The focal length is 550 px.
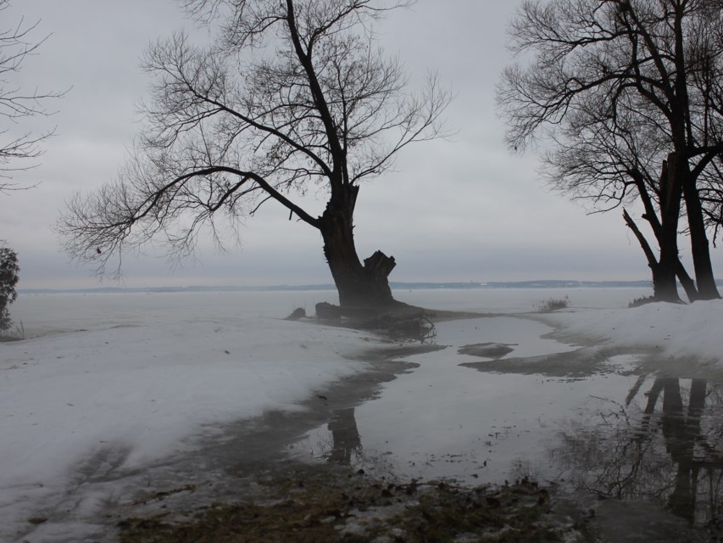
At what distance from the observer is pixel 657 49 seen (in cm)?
1649

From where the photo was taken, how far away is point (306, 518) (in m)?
3.34

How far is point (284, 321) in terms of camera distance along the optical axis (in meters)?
15.1

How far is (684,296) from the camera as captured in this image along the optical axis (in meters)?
45.1

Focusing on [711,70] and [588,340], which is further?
[711,70]

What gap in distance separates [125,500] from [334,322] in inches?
505

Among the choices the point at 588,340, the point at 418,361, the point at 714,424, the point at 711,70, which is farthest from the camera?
the point at 711,70

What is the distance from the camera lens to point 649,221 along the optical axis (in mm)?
18805

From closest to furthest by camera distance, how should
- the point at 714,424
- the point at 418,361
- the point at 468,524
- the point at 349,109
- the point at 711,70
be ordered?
the point at 468,524 → the point at 714,424 → the point at 418,361 → the point at 711,70 → the point at 349,109

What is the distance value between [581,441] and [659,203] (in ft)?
55.4

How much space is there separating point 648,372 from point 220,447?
6631 millimetres

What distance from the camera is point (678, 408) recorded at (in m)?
6.10

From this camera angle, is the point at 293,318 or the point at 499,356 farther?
the point at 293,318

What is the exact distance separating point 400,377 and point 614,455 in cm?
462

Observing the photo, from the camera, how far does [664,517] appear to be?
3.27m

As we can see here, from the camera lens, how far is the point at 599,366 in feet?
29.7

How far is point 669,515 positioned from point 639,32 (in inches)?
643

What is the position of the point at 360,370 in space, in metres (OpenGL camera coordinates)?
(-0.01, -1.70, -9.39)

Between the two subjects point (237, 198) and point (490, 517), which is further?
point (237, 198)

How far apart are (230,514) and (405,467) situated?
59.7 inches

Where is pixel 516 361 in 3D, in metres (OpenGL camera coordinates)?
(2.78, -1.62, -9.75)

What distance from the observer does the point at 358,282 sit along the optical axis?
18627mm

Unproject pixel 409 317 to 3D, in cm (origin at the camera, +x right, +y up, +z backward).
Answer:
(147, -140, -1653)
